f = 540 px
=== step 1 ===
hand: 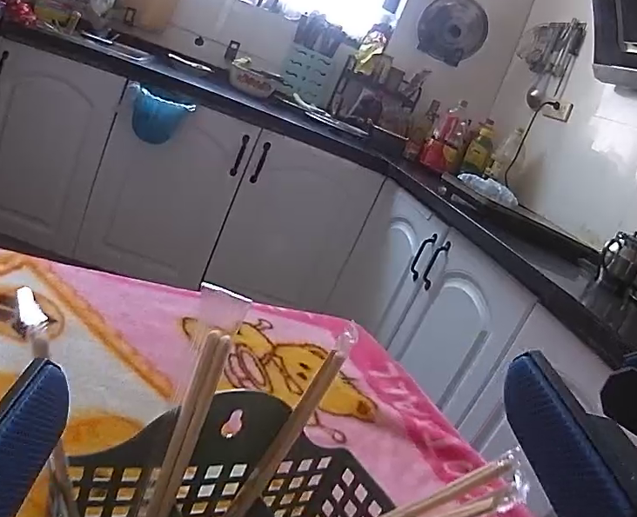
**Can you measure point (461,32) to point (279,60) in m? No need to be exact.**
approximately 0.8m

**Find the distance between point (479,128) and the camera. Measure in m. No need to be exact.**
approximately 2.0m

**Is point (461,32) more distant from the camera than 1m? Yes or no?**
yes

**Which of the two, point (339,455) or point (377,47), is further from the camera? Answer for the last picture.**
point (377,47)

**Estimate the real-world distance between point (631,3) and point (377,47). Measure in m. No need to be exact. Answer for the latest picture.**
approximately 1.0m

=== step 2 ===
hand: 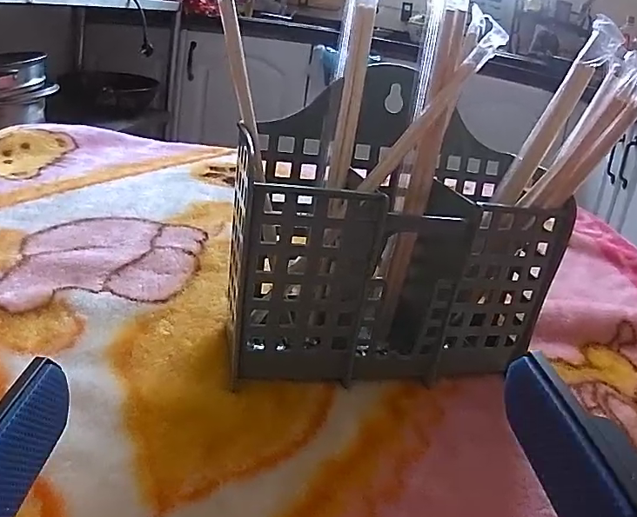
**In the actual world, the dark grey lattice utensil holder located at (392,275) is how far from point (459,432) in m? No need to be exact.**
approximately 0.1m

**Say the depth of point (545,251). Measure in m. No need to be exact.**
approximately 0.3m

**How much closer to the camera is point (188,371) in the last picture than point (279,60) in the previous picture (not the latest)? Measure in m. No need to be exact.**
1.7m

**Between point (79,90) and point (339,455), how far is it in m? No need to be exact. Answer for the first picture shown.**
approximately 1.4m

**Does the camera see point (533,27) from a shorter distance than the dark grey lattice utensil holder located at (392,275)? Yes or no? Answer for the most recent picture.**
no

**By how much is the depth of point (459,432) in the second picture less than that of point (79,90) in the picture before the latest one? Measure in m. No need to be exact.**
1.1m

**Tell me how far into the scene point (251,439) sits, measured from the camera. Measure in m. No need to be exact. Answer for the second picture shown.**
approximately 0.2m

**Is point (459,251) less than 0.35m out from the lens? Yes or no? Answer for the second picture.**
yes

